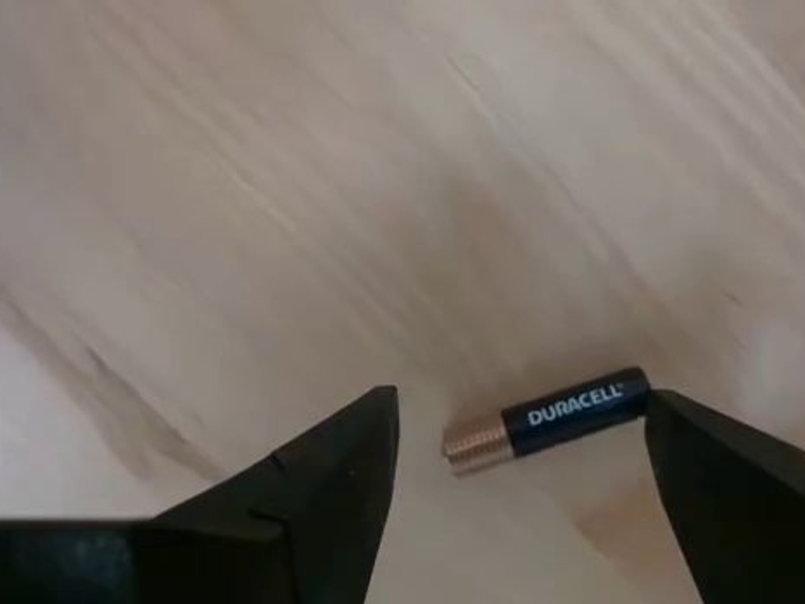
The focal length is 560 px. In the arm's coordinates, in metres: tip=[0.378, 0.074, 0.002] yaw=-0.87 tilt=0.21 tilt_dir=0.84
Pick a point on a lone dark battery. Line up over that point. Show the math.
Lone dark battery: at (550, 420)
Spot straight below the gripper: (526, 398)
Gap right in the picture: about 0.005 m
Gap up in the picture: about -0.004 m
Picture right, in the arm's axes = (cos(yaw), sin(yaw)) = (cos(-0.87), sin(-0.87)) = (0.645, -0.764)
Picture up, in the arm's axes = (-sin(yaw), cos(yaw)) = (0.764, 0.645)
Move = gap right * picture right + gap up * picture up = 0.005 * (0.645, -0.764) + (-0.004) * (0.764, 0.645) = (0.000, -0.006) m
New position = tip + move = (0.378, 0.074) + (0.000, -0.006) = (0.378, 0.068) m
Length of the move = sqrt(0.000^2 + (-0.006)^2) = 0.006 m
Lined up to begin with (within 0.02 m)? 0.006 < 0.02, so yes
